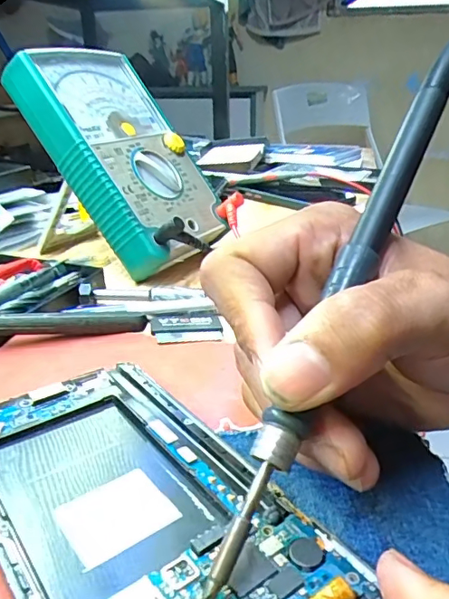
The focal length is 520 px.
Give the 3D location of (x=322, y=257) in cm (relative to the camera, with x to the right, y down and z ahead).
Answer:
(3.2, -1.4, 16.9)

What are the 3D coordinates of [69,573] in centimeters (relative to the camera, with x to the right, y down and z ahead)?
(-4.2, 7.4, 13.9)

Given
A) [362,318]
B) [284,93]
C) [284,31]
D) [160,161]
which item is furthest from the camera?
[284,31]

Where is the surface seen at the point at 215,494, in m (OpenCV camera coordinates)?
(-0.003, 0.061, 0.161)

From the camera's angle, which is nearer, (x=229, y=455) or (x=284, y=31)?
(x=229, y=455)

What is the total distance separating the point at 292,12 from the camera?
7.098 feet

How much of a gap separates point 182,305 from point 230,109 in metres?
1.966

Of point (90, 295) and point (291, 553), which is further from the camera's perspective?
point (90, 295)

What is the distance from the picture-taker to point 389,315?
12.8 cm

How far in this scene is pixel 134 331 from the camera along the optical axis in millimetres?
283

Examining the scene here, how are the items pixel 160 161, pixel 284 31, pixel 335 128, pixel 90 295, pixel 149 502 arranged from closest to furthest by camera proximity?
pixel 149 502 → pixel 90 295 → pixel 160 161 → pixel 335 128 → pixel 284 31

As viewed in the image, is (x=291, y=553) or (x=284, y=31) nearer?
(x=291, y=553)

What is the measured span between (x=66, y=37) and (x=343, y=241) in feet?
9.150

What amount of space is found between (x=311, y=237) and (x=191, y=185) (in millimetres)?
253

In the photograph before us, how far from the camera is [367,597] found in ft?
0.425

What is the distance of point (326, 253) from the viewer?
0.556 feet

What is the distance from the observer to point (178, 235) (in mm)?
346

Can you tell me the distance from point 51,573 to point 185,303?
0.193 metres

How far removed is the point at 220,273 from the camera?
0.161 m

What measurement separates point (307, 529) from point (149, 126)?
0.348 metres

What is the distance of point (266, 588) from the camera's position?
0.429 feet

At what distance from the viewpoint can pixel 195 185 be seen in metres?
0.411

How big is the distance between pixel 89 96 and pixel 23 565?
33.0 cm
